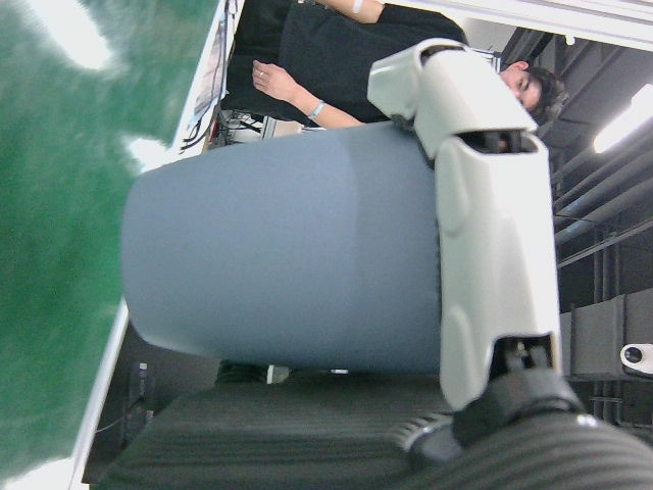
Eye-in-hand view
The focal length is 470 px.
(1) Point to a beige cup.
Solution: no beige cup in this image
(2) Tell me how far into the scene the cup at (297, 271) sits, measured from the camera. Report lengths in centimeters. Number only.
Solution: 12.5
